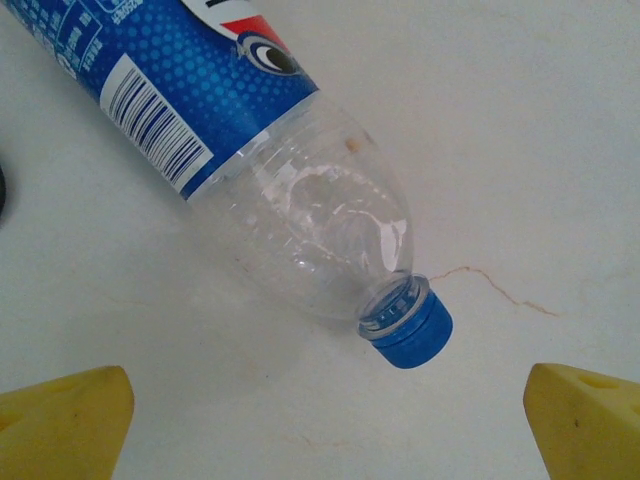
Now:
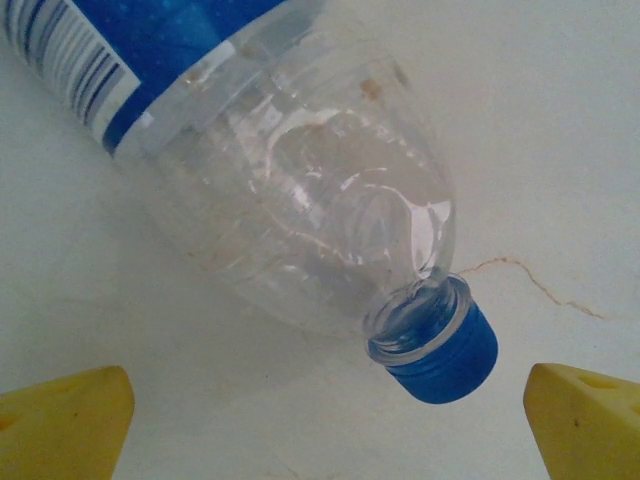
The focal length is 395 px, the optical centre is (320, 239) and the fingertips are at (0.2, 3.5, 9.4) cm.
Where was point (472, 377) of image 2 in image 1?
[433, 346]
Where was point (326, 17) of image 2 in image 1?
[324, 110]
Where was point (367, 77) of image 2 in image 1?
[348, 144]
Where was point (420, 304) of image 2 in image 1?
[392, 293]
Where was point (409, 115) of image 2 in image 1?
[375, 166]
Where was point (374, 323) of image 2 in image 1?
[361, 309]
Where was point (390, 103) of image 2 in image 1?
[362, 159]
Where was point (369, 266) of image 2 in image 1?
[354, 264]
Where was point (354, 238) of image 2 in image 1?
[343, 245]
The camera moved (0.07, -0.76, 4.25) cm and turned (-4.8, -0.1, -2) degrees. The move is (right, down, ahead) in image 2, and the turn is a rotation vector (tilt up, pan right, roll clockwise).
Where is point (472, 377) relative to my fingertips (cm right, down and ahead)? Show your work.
Match in image 1: (433, 346)
Lens distortion: small
Without the rotation = (433, 346) rotated by (4.8, 0.1, 2) degrees = (428, 315)
Parallax in y = 315 - 377 = -62 px
Pixels from centre = 315 - 239 = 76 px
Depth = (focal length * move down - pixels from centre * move ahead) / parallax = (395 * (-0.76) - 76 * 4.25) / (-62) = (-300.2 - 323) / (-62) = -623.2 / (-62) = 10.1 cm
Right of the camera = (x - centre x) * depth / focal length = (472 - 320) * 10.1 / 395 = 3.9 cm
Down from the camera = (y - centre y) * depth / focal length = (377 - 239) * 10.1 / 395 = 3.5 cm
From the fingertips = (right, down, depth) - fingertips = (3.9, 3.5, 10.1) - (0.2, 3.5, 9.4) = (3.7, 0.0, 0.7) cm
Between the fingers? maybe
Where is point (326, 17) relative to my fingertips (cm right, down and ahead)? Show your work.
Match in image 1: (324, 110)
Lens distortion: small
Without the rotation = (324, 110) rotated by (4.8, 0.1, 2) degrees = (330, 73)
Parallax in y = 73 - 17 = 56 px
Pixels from centre = 73 - 239 = -166 px
Depth = (focal length * move down - pixels from centre * move ahead) / parallax = (395 * (-0.76) - (-166) * 4.25) / 56 = (-300.2 - (-705.5)) / 56 = 405.3 / 56 = 7.2 cm
Right of the camera = (x - centre x) * depth / focal length = (326 - 320) * 7.2 / 395 = 0.1 cm
Down from the camera = (y - centre y) * depth / focal length = (17 - 239) * 7.2 / 395 = -4.0 cm
From the fingertips = (right, down, depth) - fingertips = (0.1, -4.0, 7.2) - (0.2, 3.5, 9.4) = (-0.1, -7.5, -2.2) cm
Between the fingers? no
